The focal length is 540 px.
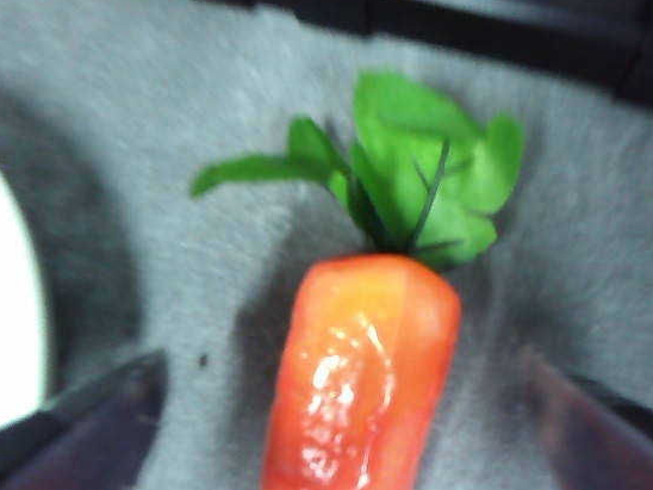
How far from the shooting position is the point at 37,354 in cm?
13.9

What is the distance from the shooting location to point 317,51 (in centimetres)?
17.0

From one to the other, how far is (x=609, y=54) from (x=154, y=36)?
0.138 metres

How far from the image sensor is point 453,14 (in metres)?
0.148

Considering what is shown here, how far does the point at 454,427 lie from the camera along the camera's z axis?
0.461ft

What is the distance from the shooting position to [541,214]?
14.8 cm

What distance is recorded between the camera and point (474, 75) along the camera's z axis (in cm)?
16.0

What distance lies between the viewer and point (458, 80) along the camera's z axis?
0.526ft

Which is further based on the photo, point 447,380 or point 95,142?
point 95,142

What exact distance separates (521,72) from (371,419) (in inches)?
4.33

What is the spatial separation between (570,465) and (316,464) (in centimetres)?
5.3

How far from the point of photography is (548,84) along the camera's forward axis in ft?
0.510

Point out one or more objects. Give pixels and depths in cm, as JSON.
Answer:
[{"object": "carrot", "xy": [358, 391], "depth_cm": 11.1}]

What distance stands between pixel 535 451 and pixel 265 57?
0.139 m

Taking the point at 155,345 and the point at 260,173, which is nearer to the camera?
the point at 260,173

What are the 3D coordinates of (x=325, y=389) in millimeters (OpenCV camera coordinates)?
(0, 30, 112)

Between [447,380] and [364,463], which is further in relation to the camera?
[447,380]

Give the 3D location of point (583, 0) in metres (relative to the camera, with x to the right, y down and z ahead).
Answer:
(0.067, -0.064, 0.140)
